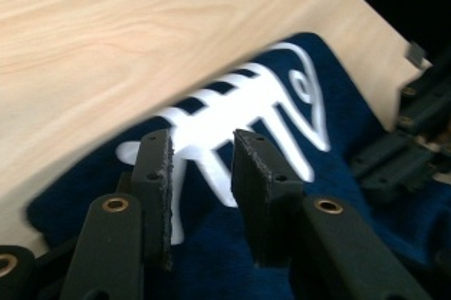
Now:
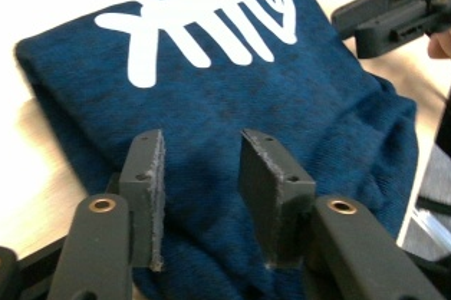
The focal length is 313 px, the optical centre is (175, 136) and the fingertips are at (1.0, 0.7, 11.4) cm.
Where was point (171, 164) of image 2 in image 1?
out of view
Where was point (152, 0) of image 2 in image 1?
[181, 116]
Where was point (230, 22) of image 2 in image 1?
[269, 134]
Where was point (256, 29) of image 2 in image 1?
[294, 137]
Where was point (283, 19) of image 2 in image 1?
[312, 113]
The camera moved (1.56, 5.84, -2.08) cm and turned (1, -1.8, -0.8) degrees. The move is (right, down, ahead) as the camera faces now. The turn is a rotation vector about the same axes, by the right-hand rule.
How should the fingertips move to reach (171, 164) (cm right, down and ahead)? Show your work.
Match in image 1: out of view, so can't triangulate
Estimated depth: about 10.2 cm
Right of the camera = (x - centre x) * depth / focal length = (171 - 175) * 10.2 / 313 = -0.1 cm
Down from the camera = (y - centre y) * depth / focal length = (164 - 136) * 10.2 / 313 = 0.9 cm
From the fingertips = (right, down, depth) - fingertips = (-0.1, 0.9, 10.2) - (1.0, 0.7, 11.4) = (-1.1, 0.2, -1.2) cm
Is that point where the fingertips would close? yes
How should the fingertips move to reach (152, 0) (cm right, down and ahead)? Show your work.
Match in image 1: (181, 116)
Lens distortion: small
With the camera's turn undone = (181, 116) rotated by (-1, 1.8, 0.8) degrees = (191, 122)
Parallax in y = 122 - 0 = 122 px
Pixels from centre = 122 - 136 = -14 px
Depth = (focal length * move down - pixels from centre * move ahead) / parallax = (313 * 5.84 - (-14) * (-2.08)) / 122 = (1827.92 - 29.12) / 122 = 1798.8 / 122 = 14.7 cm
Right of the camera = (x - centre x) * depth / focal length = (152 - 175) * 14.7 / 313 = -1.1 cm
Down from the camera = (y - centre y) * depth / focal length = (0 - 136) * 14.7 / 313 = -6.4 cm
From the fingertips = (right, down, depth) - fingertips = (-1.1, -6.4, 14.7) - (1.0, 0.7, 11.4) = (-2.1, -7.1, 3.3) cm
Is that point where the fingertips would close? no
